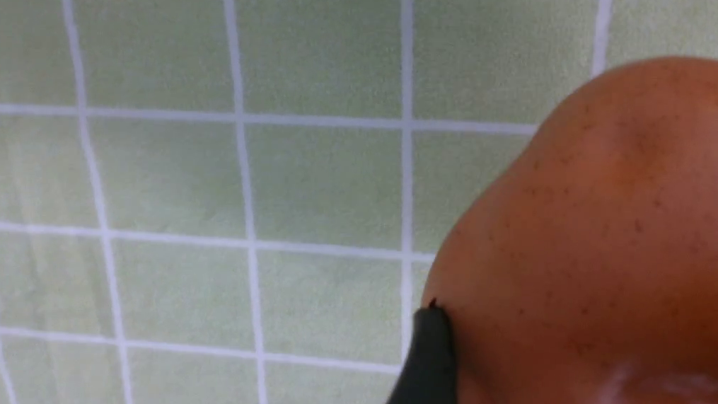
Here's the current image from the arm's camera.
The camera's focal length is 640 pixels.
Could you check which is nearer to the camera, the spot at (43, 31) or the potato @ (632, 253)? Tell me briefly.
the potato @ (632, 253)

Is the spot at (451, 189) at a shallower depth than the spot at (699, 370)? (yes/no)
no

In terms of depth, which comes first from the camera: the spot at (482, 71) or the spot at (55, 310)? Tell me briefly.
the spot at (482, 71)

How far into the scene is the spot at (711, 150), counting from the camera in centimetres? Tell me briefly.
Close to 9 cm.

